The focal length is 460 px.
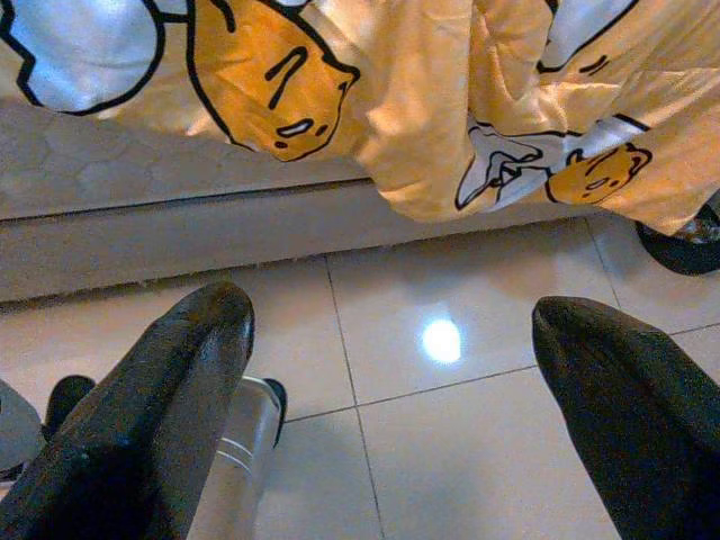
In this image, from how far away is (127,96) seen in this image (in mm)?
306

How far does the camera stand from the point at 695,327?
86.2 centimetres

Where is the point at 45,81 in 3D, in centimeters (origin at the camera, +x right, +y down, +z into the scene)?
(-19.6, -11.6, 28.5)

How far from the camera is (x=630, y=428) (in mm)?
71

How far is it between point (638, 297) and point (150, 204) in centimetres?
84.4

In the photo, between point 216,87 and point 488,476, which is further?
point 488,476

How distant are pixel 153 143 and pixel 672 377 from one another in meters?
0.417

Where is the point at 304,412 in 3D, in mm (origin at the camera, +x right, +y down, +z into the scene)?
(-84, 218, 691)

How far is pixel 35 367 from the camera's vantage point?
0.649 metres

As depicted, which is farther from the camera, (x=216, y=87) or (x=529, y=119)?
(x=529, y=119)

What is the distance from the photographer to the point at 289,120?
35.2 cm

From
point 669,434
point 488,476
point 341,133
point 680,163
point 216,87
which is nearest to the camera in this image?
point 669,434

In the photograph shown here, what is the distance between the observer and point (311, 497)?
25.83 inches

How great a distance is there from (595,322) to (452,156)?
340 mm

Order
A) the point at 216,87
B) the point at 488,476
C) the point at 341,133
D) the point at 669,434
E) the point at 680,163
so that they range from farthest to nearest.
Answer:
the point at 488,476 → the point at 680,163 → the point at 341,133 → the point at 216,87 → the point at 669,434

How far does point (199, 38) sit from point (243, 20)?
1.22 inches

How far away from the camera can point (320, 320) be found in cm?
73.9

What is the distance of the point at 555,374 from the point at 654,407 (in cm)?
3.1

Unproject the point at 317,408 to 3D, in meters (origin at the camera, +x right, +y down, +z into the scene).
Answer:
(-0.064, 0.214, 0.696)

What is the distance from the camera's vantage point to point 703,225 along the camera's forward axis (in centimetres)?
87.9

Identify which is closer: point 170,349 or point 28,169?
point 170,349

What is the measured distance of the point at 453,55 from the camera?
321 millimetres

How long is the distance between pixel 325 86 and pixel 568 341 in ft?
0.964
